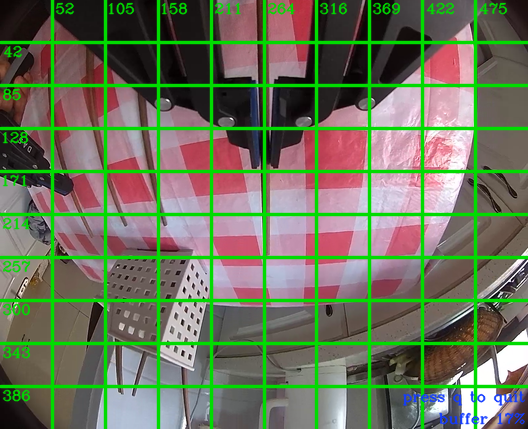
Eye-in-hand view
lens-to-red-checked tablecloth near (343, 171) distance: 7 in
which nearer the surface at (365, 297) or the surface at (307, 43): the surface at (307, 43)
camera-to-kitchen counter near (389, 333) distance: 10 in
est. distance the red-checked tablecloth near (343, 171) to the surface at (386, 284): 9 in
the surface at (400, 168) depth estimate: 7 in
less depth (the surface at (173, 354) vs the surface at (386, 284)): the surface at (173, 354)
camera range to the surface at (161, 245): 10 in
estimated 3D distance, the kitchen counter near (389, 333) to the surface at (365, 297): 3 in
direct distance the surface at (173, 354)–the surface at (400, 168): 12 in
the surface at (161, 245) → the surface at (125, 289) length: 3 in
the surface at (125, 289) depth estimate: 8 in
